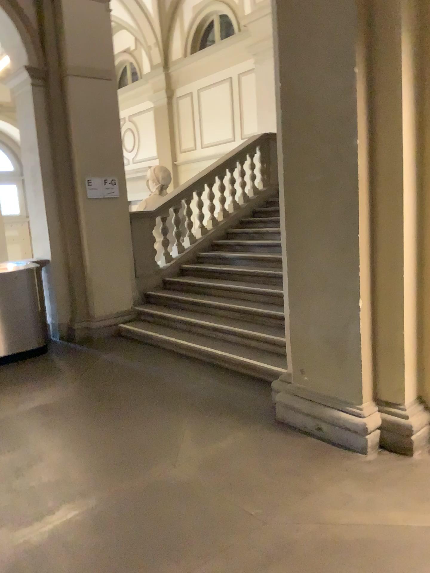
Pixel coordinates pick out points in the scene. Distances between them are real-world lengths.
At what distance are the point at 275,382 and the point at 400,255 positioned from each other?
1259 millimetres

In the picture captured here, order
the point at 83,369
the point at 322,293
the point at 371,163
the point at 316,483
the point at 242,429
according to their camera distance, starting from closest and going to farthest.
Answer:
1. the point at 316,483
2. the point at 371,163
3. the point at 322,293
4. the point at 242,429
5. the point at 83,369

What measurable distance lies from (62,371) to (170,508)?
2.62 meters

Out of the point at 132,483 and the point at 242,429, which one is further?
the point at 242,429

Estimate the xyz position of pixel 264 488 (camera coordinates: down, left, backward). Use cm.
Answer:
(106, -25, -250)

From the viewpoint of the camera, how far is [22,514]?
243cm

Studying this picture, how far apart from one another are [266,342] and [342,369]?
5.32ft

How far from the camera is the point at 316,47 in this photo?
2.75 metres

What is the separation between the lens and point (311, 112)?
2830mm

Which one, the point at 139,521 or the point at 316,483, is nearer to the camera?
the point at 139,521

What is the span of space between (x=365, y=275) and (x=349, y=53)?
1227 millimetres

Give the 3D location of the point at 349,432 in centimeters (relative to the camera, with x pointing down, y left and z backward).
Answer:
(88, -80, -286)

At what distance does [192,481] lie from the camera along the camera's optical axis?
2.61m

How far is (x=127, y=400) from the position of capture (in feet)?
12.6

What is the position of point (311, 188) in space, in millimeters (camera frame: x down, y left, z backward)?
(-588, -580, -2912)

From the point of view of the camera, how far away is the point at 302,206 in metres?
2.98

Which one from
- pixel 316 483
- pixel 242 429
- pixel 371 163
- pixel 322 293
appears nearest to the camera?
pixel 316 483

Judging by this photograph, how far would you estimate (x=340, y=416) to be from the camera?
9.57 feet

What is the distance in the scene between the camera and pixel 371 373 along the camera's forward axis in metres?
2.84

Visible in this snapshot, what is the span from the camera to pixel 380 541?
2.07m

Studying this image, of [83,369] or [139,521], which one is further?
[83,369]

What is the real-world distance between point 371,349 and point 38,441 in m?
2.26

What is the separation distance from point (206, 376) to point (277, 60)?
2610mm
